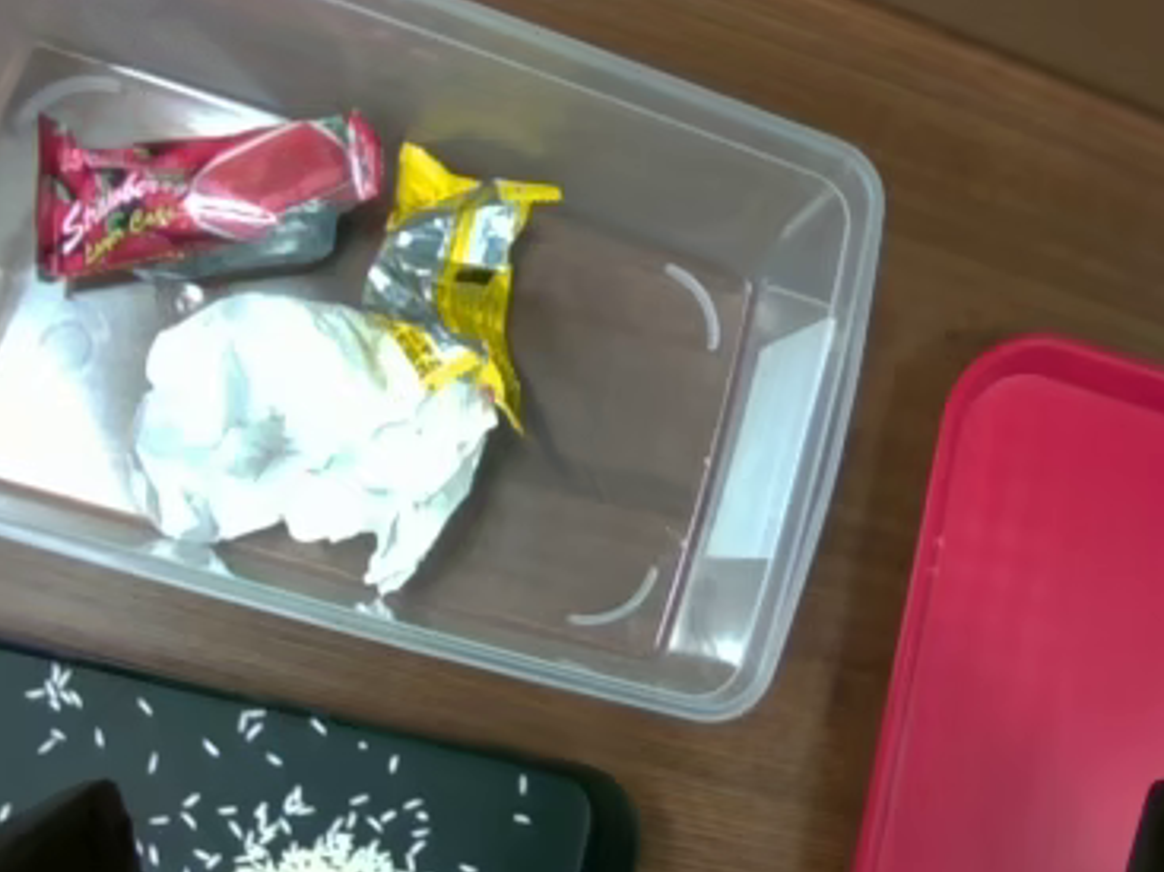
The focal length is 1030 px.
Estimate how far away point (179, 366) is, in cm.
34.0
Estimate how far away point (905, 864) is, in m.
0.398
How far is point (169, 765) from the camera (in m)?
0.352
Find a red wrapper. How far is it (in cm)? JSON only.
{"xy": [150, 201], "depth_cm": 34.8}
